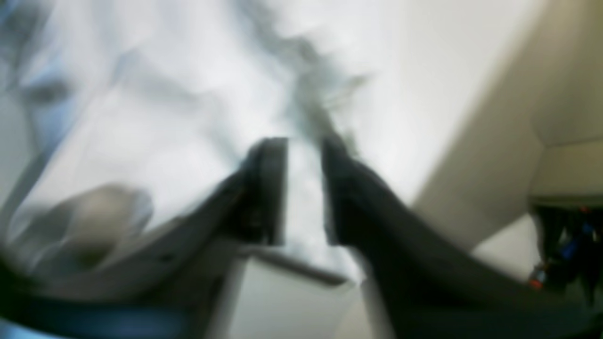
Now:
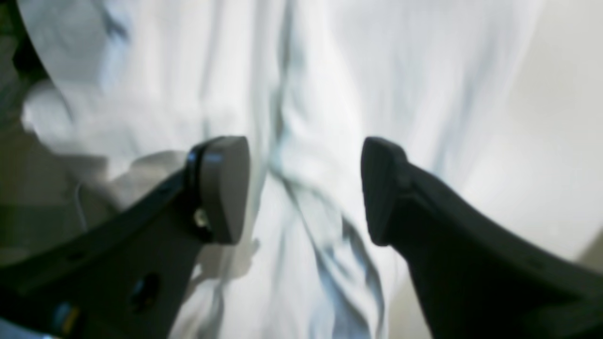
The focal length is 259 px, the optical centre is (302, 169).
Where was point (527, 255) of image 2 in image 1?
on the gripper
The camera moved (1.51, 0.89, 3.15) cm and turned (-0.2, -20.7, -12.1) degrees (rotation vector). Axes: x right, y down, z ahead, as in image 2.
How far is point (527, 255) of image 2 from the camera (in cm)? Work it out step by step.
Same point in image 1: it moves with the camera, so can't triangulate
Estimated depth ≈ 5.3 cm
